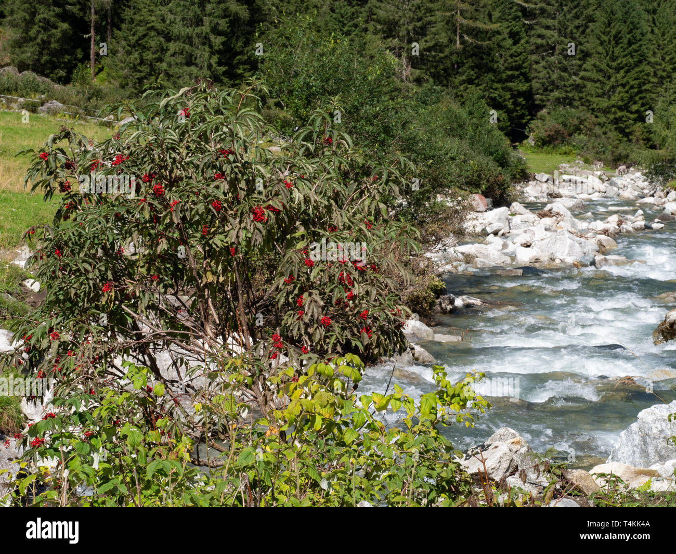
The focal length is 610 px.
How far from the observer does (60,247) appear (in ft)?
16.0

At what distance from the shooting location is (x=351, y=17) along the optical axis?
48688 mm

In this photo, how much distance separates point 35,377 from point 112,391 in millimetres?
1629

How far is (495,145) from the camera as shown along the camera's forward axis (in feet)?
105

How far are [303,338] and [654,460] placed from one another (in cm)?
542

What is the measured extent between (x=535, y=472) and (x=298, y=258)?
4.05 metres

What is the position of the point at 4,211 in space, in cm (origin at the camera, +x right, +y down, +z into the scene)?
(-783, -153, 1443)

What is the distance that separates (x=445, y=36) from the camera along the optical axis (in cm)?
4728

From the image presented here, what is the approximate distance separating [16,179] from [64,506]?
16.7 meters

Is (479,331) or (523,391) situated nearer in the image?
(523,391)

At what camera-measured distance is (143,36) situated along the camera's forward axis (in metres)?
41.4

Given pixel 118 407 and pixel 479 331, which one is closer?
pixel 118 407

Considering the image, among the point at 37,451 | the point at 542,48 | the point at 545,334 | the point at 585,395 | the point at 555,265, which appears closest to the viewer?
the point at 37,451

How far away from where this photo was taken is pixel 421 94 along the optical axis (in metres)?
26.2

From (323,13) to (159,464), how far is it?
154 feet

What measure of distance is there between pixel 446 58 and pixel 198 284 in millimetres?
48152

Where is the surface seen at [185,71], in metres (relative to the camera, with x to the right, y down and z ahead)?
(-9.09, -12.24, 36.56)

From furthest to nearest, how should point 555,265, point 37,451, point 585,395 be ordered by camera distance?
point 555,265
point 585,395
point 37,451

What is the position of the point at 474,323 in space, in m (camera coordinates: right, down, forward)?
(3.20, 1.10, 14.37)

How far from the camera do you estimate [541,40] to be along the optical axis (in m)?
55.2

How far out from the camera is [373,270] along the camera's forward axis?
4.82 metres

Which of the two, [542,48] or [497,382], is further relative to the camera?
[542,48]

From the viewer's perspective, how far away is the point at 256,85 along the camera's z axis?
4805 mm
